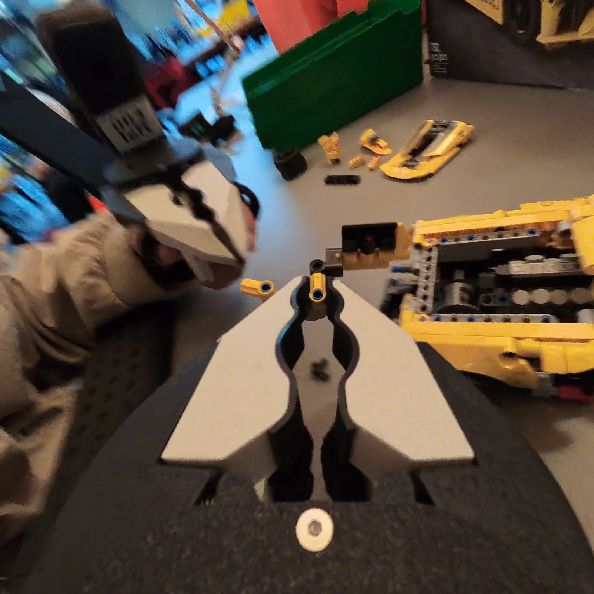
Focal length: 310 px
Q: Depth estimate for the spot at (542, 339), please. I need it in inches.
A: 5.2 inches
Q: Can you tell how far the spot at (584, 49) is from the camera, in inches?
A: 11.8 inches
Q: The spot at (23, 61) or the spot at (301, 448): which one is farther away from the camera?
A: the spot at (23, 61)
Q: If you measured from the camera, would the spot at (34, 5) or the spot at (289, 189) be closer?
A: the spot at (289, 189)
